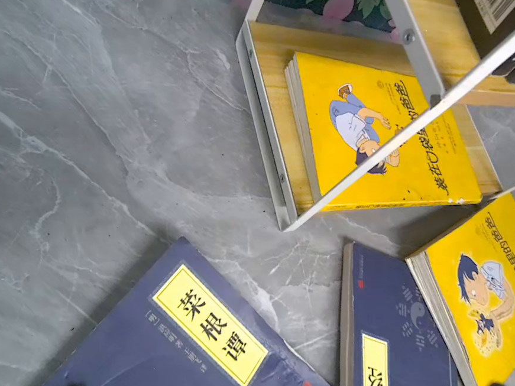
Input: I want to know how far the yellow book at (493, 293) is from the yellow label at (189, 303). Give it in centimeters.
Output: 32.5
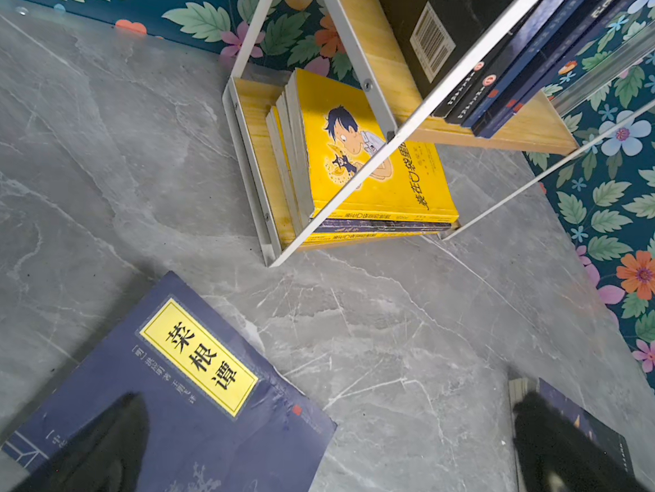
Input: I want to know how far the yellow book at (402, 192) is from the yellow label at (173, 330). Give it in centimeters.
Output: 25.7
